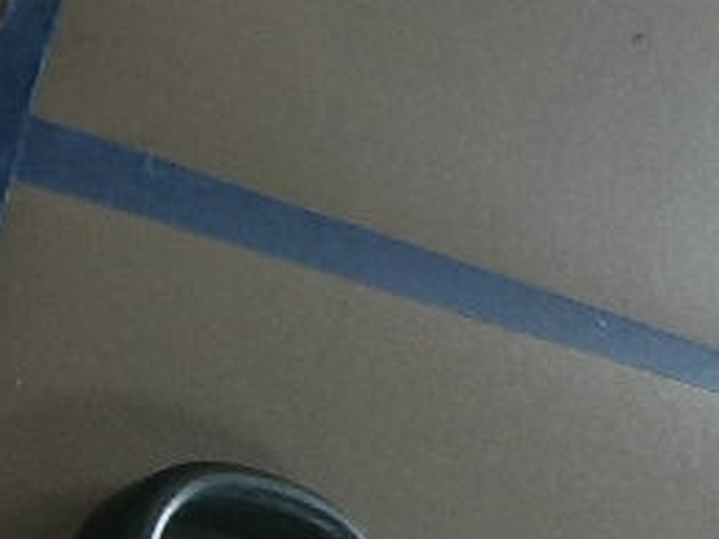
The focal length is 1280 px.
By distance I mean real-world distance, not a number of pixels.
Going straight from pixel (546, 67) to pixel (283, 158) covers 6.9 cm.
The camera is separated from pixel (358, 23) by 23.1 cm.
The estimated depth of pixel (601, 443) from the camera is 28.2 cm.
From the look of it, pixel (565, 415) is 27.4 cm from the camera.
In camera coordinates, pixel (546, 67) has a depth of 26.2 cm.
Of pixel (31, 89) and pixel (651, 20), the one in front from the camera's view is pixel (31, 89).
